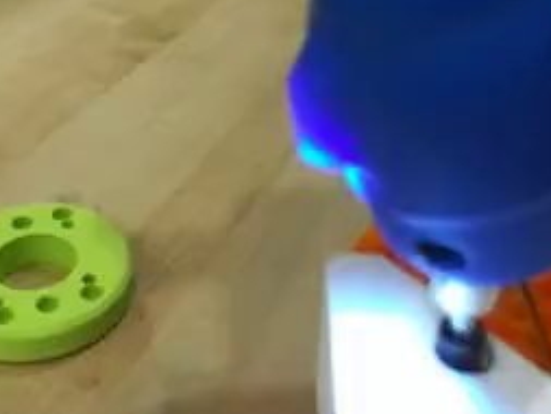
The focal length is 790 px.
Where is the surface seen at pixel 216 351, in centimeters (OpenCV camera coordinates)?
(-2.6, 6.3, 35.7)

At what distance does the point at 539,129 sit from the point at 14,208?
0.326m

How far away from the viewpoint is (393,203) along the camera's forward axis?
129mm

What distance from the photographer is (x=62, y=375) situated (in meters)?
0.341

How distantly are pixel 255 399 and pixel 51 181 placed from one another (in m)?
0.182

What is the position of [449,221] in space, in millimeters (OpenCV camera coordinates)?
(27, 2, 125)

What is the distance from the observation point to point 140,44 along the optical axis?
571 mm

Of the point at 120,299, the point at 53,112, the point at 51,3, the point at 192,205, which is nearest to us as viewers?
the point at 120,299

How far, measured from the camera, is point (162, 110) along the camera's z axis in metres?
0.506

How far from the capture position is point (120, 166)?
1.501 feet

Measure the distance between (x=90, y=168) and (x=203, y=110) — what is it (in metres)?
0.091

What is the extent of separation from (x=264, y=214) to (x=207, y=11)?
25.0cm

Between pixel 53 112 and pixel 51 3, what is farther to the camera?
pixel 51 3

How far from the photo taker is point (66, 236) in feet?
1.244

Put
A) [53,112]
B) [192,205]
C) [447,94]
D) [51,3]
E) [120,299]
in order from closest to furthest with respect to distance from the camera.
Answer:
[447,94] < [120,299] < [192,205] < [53,112] < [51,3]

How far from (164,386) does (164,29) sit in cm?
33.0

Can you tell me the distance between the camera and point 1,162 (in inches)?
17.78

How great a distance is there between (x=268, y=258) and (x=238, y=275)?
2.0 centimetres

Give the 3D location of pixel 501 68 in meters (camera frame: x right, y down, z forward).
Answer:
(0.030, -0.019, 0.105)

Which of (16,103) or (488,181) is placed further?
(16,103)

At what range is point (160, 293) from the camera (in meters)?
0.381

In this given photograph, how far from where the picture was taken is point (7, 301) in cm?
34.5

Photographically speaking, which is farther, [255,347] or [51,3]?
[51,3]
